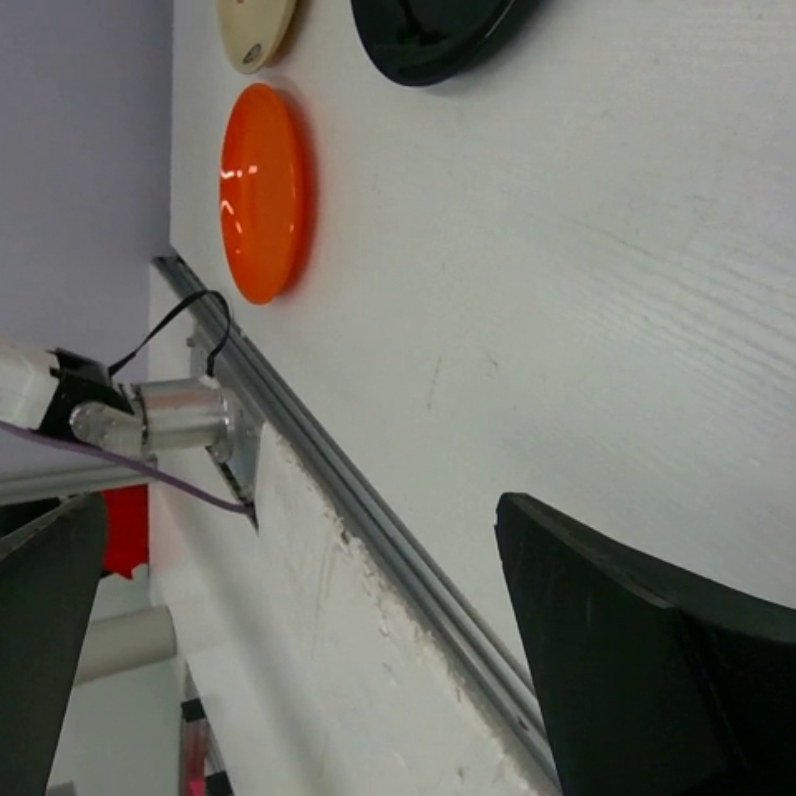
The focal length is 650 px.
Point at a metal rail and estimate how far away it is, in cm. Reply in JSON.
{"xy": [470, 642], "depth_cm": 31.9}
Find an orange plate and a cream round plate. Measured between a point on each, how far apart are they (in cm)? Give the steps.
Orange plate: at (262, 156), depth ≈ 46.6 cm
Cream round plate: at (252, 25), depth ≈ 45.8 cm
Gap across the image ≈ 9.1 cm
Depth gap = 46.6 - 45.8 = 0.8 cm
Distance = sqrt(gap across the image^2 + depth gap^2) = sqrt(9.1^2 + 0.8^2) = 9.1 cm
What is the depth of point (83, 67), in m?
0.686
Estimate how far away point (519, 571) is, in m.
0.131
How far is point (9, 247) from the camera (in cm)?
74.8
